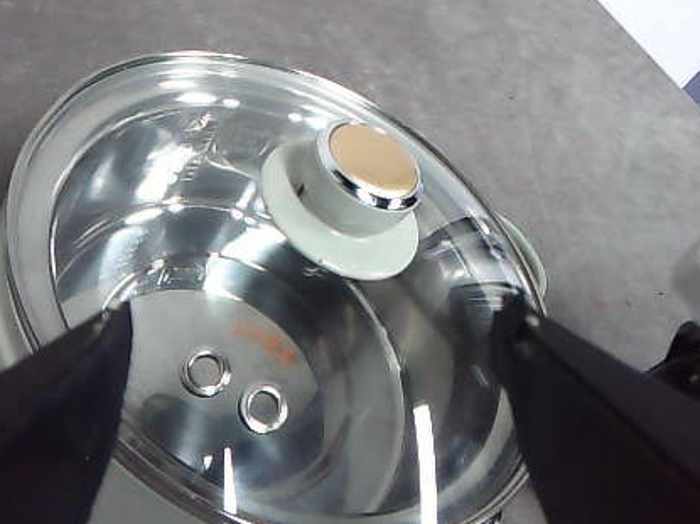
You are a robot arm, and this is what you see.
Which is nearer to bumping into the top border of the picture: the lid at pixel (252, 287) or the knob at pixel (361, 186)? the knob
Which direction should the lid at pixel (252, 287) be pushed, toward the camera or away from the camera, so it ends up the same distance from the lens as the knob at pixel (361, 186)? toward the camera
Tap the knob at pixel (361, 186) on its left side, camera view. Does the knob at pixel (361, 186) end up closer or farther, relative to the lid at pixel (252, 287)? farther
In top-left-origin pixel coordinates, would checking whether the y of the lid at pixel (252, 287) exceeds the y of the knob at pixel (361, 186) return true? yes
